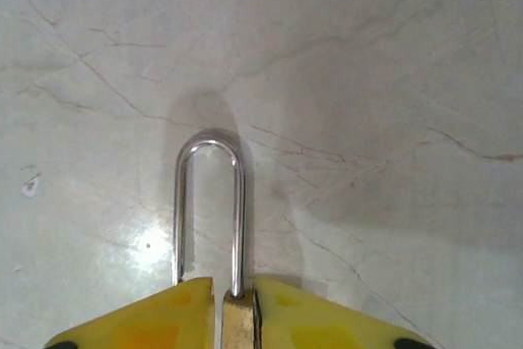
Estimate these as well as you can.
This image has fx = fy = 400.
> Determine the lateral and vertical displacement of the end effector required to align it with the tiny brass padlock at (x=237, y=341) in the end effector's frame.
0.002 meters right, 0.044 meters down.
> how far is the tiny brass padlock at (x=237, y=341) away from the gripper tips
0.050 meters.
